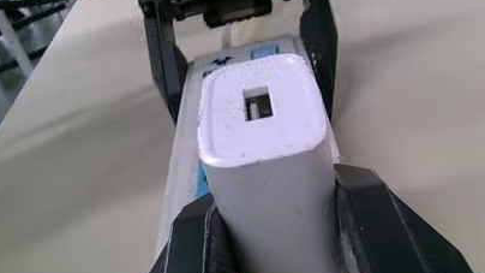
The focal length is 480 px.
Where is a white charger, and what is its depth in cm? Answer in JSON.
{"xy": [268, 177], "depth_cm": 7.9}
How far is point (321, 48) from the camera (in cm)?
21.1
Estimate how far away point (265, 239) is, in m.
0.09
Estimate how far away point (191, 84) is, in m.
0.22
